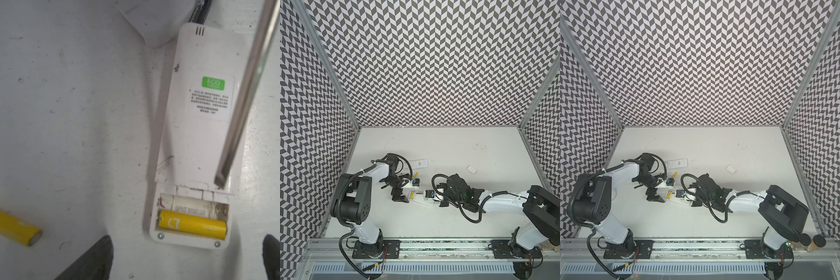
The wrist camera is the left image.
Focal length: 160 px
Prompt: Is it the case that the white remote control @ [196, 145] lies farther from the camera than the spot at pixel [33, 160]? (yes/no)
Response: No

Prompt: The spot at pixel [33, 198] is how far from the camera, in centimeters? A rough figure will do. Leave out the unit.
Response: 13

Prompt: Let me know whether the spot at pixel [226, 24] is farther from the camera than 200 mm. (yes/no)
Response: No

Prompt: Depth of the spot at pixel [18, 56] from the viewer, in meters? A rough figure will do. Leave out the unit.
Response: 0.14

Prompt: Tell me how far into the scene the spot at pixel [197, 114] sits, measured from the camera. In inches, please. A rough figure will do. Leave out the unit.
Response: 4

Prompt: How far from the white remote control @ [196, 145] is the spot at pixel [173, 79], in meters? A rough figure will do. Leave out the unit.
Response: 0.04

